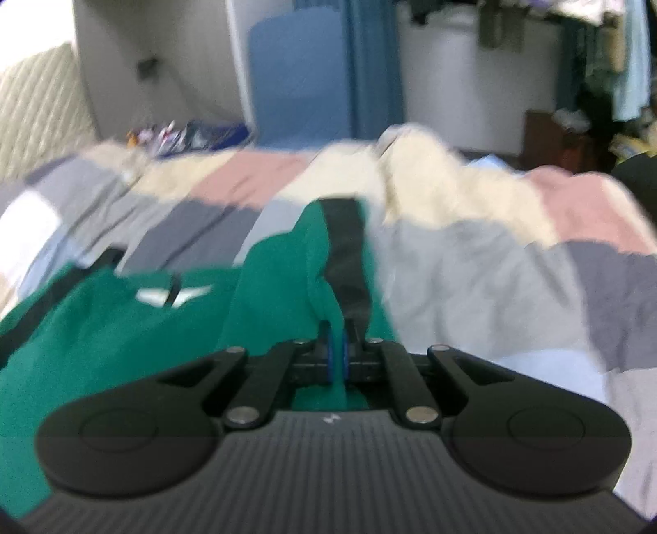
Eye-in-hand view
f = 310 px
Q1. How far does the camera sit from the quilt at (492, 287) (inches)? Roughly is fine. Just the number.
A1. 9

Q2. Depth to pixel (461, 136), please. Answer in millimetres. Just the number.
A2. 2015

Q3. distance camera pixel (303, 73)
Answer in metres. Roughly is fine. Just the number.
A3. 1.10

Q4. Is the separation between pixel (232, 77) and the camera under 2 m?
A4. yes

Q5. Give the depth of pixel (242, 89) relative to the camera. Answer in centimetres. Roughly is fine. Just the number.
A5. 116

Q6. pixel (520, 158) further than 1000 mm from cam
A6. yes

